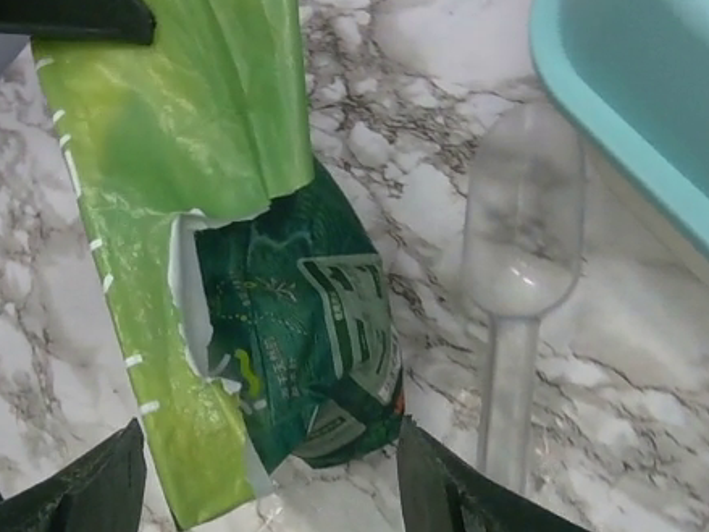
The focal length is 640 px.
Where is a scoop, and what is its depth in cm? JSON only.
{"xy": [524, 220], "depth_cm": 35.5}
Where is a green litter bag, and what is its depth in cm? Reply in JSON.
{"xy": [218, 264], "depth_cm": 25.2}
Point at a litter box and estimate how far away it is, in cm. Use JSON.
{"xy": [677, 63], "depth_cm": 22.3}
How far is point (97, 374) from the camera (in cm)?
46.6
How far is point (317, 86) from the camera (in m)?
0.459
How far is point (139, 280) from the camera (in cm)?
23.5
